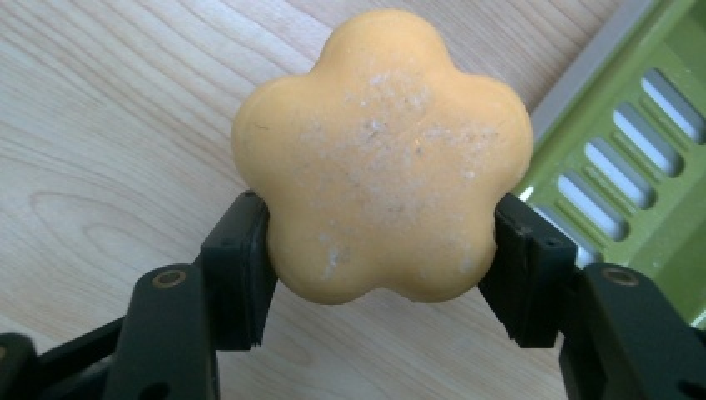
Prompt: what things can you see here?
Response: a yellow-orange flower-shaped object held by a black gripper, and part of a green slotted plastic tray on a light wood-grain surface.

Prompt: Estimate depth: point (507,150). Round it. Use a full sentence.
Response: The depth of point (507,150) is 7 centimetres.

Prompt: What's the camera depth reading for point (134,39)? Round it. Use a full sentence.
Response: The distance from the camera to point (134,39) is 13 centimetres.

Prompt: how far apart point (192,24) and the yellow flower-shaped soap at (383,159)
Round it. Use a full sentence.
Response: As the crow flies, point (192,24) to the yellow flower-shaped soap at (383,159) is 11 centimetres.

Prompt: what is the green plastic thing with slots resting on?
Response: the light wood-grain surface

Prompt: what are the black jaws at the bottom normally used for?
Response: gripping and picking things up

Prompt: Camera-to-yellow flower-shaped soap at (383,159) range? Round it. Use a full sentence.
Response: Relative to the camera, the yellow flower-shaped soap at (383,159) sits at a depth of 7 centimetres.

